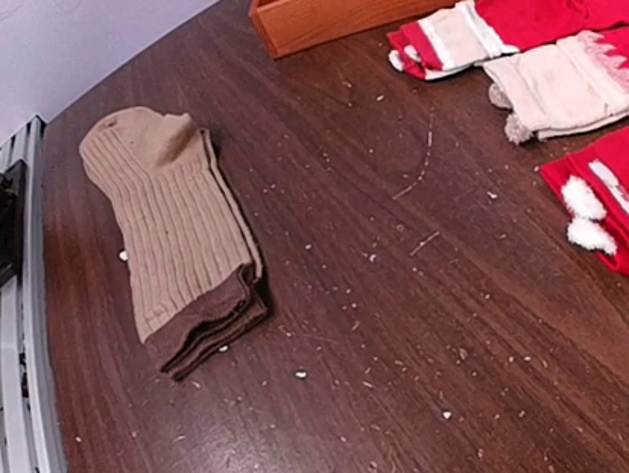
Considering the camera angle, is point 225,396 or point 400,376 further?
point 225,396

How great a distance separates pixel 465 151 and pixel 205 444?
20.8cm

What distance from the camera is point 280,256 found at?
288mm

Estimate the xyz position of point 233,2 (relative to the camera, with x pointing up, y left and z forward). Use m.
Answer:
(0.277, 0.102, 0.570)

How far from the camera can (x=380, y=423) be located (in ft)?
0.677

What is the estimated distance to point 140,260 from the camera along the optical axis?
0.327 metres

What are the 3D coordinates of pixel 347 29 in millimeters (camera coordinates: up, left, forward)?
(170, -23, 401)

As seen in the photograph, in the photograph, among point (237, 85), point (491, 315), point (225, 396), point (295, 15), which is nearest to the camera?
point (491, 315)

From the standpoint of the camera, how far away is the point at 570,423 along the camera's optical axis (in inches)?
6.79

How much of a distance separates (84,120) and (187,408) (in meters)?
0.409

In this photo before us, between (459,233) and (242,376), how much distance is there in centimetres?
12.9

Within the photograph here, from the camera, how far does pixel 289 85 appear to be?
0.394 m

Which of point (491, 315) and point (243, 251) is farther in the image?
point (243, 251)

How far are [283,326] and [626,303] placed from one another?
164 millimetres

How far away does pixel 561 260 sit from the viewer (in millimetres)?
216

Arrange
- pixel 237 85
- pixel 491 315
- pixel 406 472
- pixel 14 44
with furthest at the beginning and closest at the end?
pixel 14 44
pixel 237 85
pixel 491 315
pixel 406 472

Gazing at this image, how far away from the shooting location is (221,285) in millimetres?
279

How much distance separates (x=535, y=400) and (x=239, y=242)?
0.185 metres

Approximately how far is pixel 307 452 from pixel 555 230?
0.505 ft

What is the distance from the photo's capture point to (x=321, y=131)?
1.123 ft

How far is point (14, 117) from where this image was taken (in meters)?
0.620

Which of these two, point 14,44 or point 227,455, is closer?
point 227,455

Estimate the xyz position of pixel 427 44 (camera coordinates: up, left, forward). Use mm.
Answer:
(134, -76, 337)
